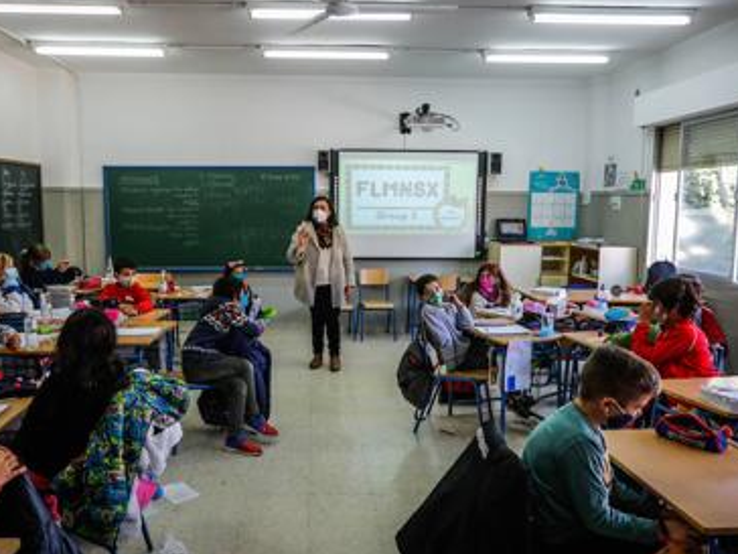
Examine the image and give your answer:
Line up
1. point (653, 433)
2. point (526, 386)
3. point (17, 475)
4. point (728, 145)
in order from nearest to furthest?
point (17, 475) < point (653, 433) < point (526, 386) < point (728, 145)

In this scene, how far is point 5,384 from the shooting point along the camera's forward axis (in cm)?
278

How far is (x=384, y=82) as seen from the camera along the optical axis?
6.92 m

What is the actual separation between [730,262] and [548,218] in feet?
8.25

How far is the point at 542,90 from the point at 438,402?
16.1 feet

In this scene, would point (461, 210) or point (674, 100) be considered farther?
point (461, 210)

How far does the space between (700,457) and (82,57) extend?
22.2ft

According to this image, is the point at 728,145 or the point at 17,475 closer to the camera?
the point at 17,475

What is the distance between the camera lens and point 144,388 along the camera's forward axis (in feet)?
7.12

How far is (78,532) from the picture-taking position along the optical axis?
202cm

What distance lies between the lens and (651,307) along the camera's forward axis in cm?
332

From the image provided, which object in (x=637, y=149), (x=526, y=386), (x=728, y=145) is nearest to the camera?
(x=526, y=386)

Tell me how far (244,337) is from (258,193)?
3.74m

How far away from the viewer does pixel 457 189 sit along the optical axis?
23.7 feet

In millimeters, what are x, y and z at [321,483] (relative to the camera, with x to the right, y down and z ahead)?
(-307, 1232, 3222)

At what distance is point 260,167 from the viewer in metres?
6.87

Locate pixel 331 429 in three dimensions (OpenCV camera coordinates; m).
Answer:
(-0.30, 1.12, 3.96)

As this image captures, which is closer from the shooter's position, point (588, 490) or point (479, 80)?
point (588, 490)

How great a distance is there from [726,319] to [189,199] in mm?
6198

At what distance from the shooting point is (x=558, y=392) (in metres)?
4.61

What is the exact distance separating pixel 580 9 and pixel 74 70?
596cm

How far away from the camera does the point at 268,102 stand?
6791mm

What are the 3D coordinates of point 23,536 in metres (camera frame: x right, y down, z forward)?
(-1.04, 0.77, 1.54)
